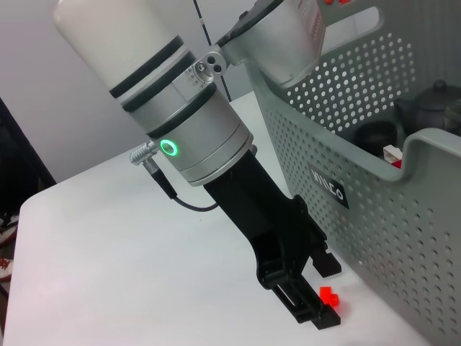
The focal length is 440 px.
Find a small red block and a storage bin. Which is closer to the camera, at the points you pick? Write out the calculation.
Small red block: pixel (329, 296), depth ≈ 36.4 cm
Storage bin: pixel (375, 217), depth ≈ 28.4 cm
Compare the depths: 28.4 < 36.4
Answer: storage bin
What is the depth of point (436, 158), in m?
0.196
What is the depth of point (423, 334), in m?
0.314
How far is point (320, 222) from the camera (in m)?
0.402
